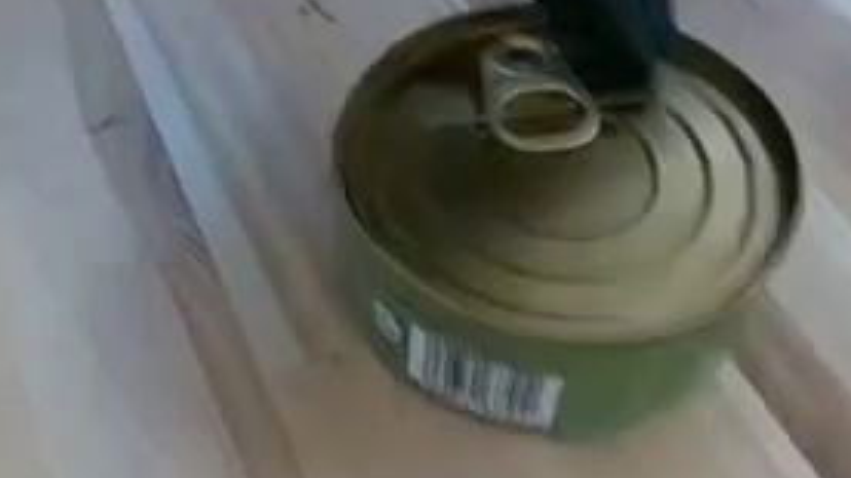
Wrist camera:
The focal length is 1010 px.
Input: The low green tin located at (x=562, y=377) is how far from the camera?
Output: ~17.3 cm
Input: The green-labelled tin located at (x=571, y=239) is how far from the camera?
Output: ~17.4 cm
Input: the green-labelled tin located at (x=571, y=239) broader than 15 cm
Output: no
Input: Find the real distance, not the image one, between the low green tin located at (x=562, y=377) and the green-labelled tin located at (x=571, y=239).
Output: ~2.4 cm
